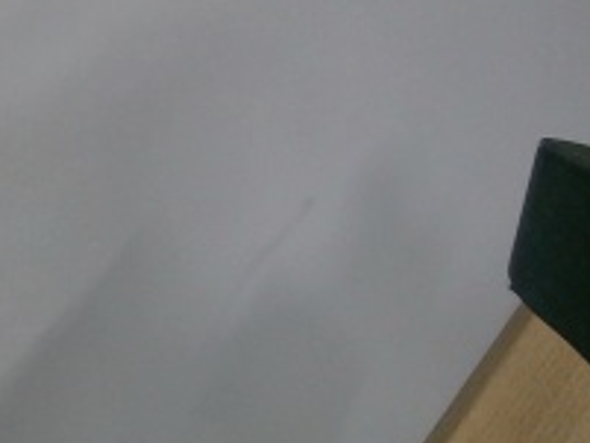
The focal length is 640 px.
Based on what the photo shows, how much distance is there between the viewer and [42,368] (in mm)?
122

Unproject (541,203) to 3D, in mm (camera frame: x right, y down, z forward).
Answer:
(33, -3, 96)

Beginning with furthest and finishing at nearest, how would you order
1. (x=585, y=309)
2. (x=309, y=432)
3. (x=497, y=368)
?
(x=497, y=368)
(x=309, y=432)
(x=585, y=309)

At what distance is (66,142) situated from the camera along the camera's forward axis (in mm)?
144

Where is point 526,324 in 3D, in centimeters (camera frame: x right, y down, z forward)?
(5.0, 2.2, 15.5)

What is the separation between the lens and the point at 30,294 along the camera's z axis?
0.128m

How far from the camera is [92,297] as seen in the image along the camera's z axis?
0.423ft

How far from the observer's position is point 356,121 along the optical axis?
15.5 cm

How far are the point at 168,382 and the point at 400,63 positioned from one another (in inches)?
3.77

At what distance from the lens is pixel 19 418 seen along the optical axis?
117mm

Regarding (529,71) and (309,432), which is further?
(529,71)

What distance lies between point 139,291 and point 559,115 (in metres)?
0.106

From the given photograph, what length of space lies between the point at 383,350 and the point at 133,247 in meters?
0.055

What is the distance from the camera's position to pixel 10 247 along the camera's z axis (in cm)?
13.2

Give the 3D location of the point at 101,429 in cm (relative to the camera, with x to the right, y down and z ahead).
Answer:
(-3.7, 4.0, 11.9)

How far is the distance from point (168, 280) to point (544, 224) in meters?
0.072

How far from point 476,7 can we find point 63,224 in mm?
120

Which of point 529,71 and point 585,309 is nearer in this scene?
point 585,309

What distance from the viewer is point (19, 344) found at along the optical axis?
0.404 ft

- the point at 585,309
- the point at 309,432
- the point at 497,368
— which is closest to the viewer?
the point at 585,309

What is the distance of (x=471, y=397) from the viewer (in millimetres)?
147

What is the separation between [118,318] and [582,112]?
0.384 feet

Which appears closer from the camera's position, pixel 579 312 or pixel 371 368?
pixel 579 312
